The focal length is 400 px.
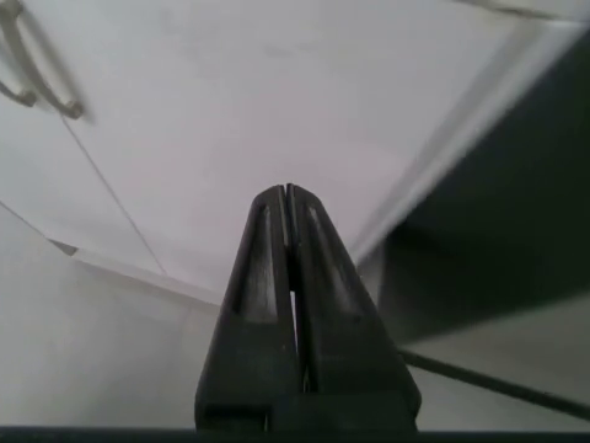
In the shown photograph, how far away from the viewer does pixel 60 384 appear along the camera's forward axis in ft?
2.911

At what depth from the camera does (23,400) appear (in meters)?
0.866

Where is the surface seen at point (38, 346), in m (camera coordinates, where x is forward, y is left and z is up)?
(0.919, 0.621, -0.304)

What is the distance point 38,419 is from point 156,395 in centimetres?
26.5

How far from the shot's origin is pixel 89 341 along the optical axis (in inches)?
36.89

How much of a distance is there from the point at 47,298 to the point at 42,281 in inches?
2.04

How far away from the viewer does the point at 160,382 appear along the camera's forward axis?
0.912m

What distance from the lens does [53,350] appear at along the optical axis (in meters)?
0.920

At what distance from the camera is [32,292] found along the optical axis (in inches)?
38.48

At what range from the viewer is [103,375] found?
0.905 meters

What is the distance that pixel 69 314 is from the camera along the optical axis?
96.0 centimetres

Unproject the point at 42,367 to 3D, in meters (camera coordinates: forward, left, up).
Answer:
(0.899, 0.599, -0.347)

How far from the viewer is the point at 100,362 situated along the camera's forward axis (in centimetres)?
91.8

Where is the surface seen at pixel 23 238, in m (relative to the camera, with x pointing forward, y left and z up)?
(1.040, 0.745, -0.046)
